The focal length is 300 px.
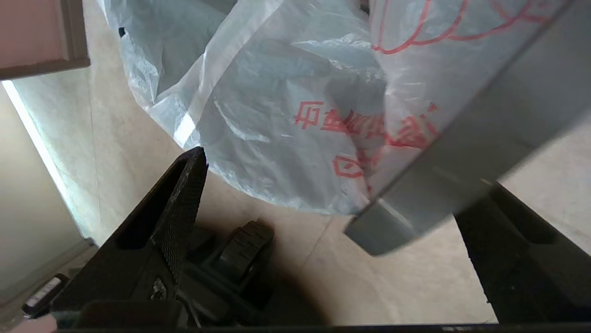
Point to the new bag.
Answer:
(286, 92)

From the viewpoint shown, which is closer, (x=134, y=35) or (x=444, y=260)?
(x=134, y=35)

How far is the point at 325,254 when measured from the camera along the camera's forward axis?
1.895 ft

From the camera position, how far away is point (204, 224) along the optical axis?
0.704m

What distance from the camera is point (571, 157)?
1.111 feet

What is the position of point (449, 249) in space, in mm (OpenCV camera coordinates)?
(235, 128, 458)

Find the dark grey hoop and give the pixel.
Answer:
[471, 152]

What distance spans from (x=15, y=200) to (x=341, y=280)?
1.039 meters

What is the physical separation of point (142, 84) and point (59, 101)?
2.518 feet

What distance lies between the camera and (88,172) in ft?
2.812

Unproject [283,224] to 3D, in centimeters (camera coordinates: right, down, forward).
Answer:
(-2.6, 11.5, 59.3)

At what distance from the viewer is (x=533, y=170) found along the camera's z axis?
0.361 m

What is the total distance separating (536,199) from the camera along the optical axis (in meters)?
0.374

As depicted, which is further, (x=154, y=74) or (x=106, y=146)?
(x=106, y=146)

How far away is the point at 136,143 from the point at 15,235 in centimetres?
67.0

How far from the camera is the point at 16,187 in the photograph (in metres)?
0.926

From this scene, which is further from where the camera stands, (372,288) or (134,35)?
(372,288)

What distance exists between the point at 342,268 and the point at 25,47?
71.4cm

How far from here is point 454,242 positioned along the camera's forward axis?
0.450 meters
